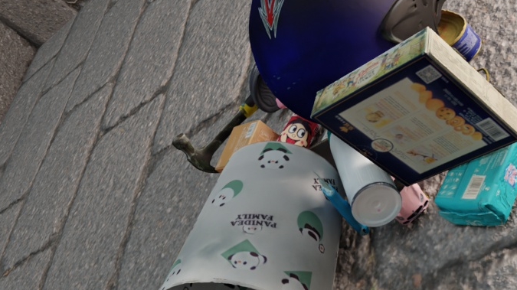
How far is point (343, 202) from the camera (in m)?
0.911
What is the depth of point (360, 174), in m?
0.951
